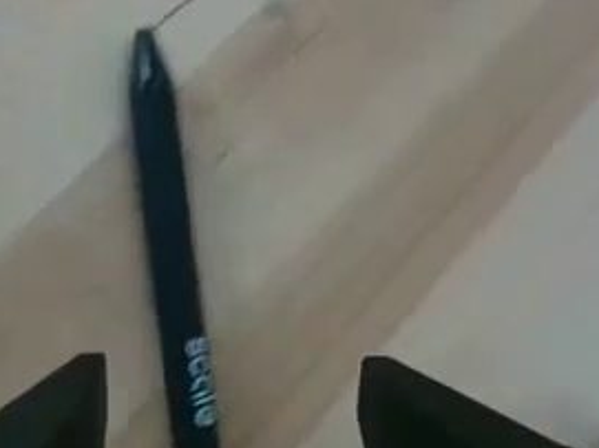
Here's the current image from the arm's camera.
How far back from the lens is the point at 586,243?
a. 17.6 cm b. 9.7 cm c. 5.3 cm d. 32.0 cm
a.
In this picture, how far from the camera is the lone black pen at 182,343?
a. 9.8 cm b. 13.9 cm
b.
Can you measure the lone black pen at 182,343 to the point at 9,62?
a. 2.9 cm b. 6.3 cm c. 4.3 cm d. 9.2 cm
b.
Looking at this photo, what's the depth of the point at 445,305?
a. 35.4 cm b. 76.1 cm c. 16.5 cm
c.
